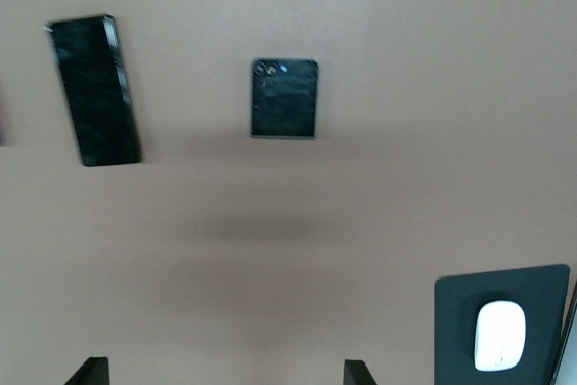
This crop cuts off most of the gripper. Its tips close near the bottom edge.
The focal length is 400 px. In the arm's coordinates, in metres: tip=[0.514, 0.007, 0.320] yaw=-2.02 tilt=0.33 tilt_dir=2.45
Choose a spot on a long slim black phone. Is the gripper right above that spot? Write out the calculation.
Long slim black phone: at (87, 49)
Where the gripper would land: (265, 160)
Error right in the image ≈ -0.187 m
Error up in the image ≈ 0.124 m
Image right, in the arm's axes = (cos(yaw), sin(yaw)) = (cos(-2.02), sin(-2.02)) = (-0.434, -0.901)
Image up, in the arm's axes = (-sin(yaw), cos(yaw)) = (0.901, -0.434)
Move = error right × image right + error up × image up = -0.187 × (-0.434, -0.901) + 0.124 × (0.901, -0.434) = (0.193, 0.115) m
Target = tip + move = (0.514, 0.007) + (0.193, 0.115) = (0.707, 0.122) m
Distance to move = √(0.193² + 0.115²) = 0.225 m
Lined up (within 0.02 m)? 0.225 ≥ 0.02, so no
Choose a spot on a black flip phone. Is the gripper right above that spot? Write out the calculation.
Black flip phone: at (284, 83)
Where the gripper would land: (265, 160)
Error right in the image ≈ 0.021 m
Error up in the image ≈ 0.085 m
Image right, in the arm's axes = (cos(yaw), sin(yaw)) = (cos(-2.02), sin(-2.02)) = (-0.434, -0.901)
Image up, in the arm's axes = (-sin(yaw), cos(yaw)) = (0.901, -0.434)
Move = error right × image right + error up × image up = 0.021 × (-0.434, -0.901) + 0.085 × (0.901, -0.434) = (0.067, -0.056) m
Target = tip + move = (0.514, 0.007) + (0.067, -0.056) = (0.581, -0.049) m
Distance to move = √(0.067² + (-0.056)²) = 0.087 m
Lined up (within 0.02 m)? 0.087 ≥ 0.02, so no
